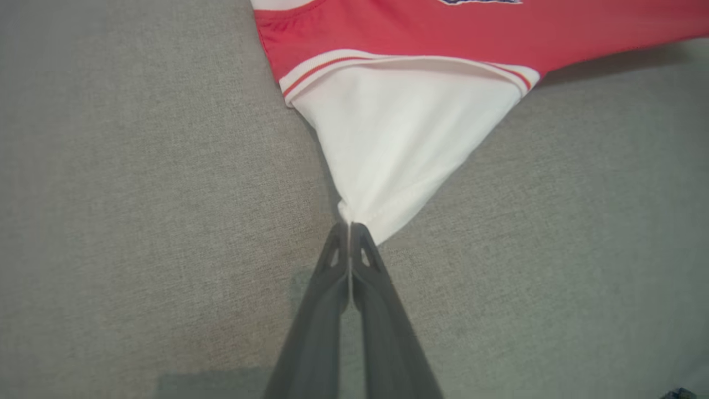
Comparing the spot at (68, 316) and the spot at (617, 154), the smaller distance from the camera belongs to the spot at (68, 316).
A straight line from the spot at (448, 335) to the spot at (83, 229) would be 206 millimetres long.
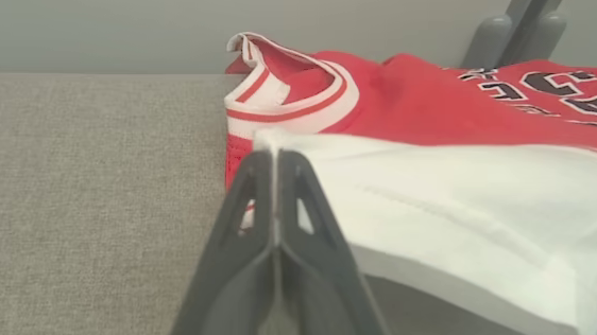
Comparing the spot at (74, 294) and the spot at (121, 188), the smaller distance from the camera belongs to the spot at (74, 294).
A straight line from the spot at (74, 294) to the spot at (121, 188) would be 50 millimetres long.
